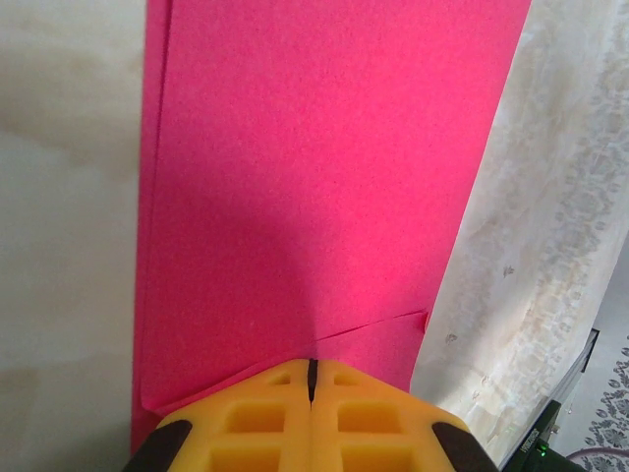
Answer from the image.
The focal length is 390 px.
[INFO] 3D dist the point at 358,124 to the paper seen at 324,177: 1.4cm
[INFO] the paper seen at 324,177 depth from viewpoint: 7.8cm
[INFO] nearer to lens (the point at 358,124 / the point at 617,365): the point at 358,124
[INFO] the point at 587,423 distance to camera: 64.3cm
[INFO] the point at 158,289/the point at 627,335 closer to camera: the point at 158,289
[INFO] the point at 376,170 range from camera: 8.9cm
[INFO] the point at 329,236 depth: 8.5cm
